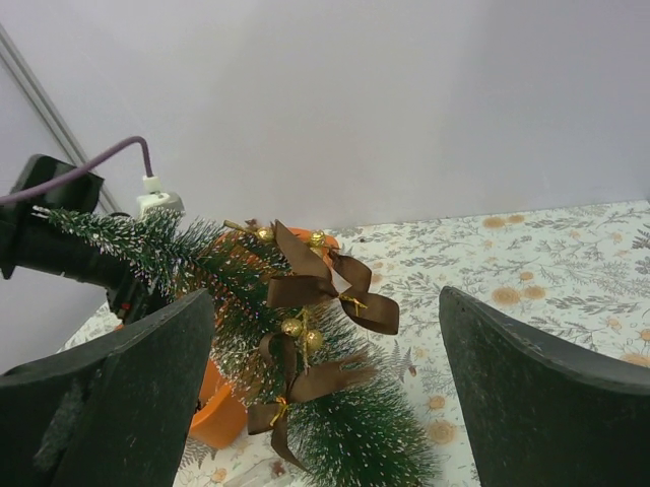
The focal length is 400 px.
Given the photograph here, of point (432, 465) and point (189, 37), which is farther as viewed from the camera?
point (189, 37)

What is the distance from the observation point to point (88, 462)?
73mm

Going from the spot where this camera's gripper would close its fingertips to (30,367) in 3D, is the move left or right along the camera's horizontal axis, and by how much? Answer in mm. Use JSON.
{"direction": "left", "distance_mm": 57}

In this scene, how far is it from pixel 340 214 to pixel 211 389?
44.9 cm

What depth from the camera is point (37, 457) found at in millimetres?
62

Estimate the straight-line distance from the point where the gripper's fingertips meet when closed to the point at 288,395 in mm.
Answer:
134

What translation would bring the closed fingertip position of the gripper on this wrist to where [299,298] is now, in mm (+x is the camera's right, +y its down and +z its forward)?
(-18, 14, 108)

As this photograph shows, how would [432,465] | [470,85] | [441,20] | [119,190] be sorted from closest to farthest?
[432,465] < [441,20] < [470,85] < [119,190]

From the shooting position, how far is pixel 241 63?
2.378ft

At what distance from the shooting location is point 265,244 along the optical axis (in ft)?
0.901

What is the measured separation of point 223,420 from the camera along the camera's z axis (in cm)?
48.0

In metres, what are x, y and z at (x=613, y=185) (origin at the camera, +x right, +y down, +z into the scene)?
(0.499, -0.110, 0.688)

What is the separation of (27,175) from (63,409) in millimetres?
430

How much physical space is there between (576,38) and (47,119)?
3.441 feet

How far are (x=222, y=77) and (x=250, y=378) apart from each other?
0.647 metres

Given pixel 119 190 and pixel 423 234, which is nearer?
pixel 423 234

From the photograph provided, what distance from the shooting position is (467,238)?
0.740 meters

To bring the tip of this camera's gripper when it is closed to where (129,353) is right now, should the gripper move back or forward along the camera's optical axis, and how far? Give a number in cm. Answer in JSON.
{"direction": "back", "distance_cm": 6.1}

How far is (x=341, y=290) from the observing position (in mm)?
286

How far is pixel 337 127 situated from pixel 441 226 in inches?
11.10

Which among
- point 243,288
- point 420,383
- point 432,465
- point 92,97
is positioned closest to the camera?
point 243,288

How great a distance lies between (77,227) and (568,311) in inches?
22.92

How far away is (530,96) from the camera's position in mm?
637

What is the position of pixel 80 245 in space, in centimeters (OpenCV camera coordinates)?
(-27.0, -0.3, 42.9)

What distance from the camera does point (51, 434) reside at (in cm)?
6.3

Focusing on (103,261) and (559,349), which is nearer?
(559,349)

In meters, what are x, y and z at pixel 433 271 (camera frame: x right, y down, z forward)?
(0.182, 0.041, 0.694)
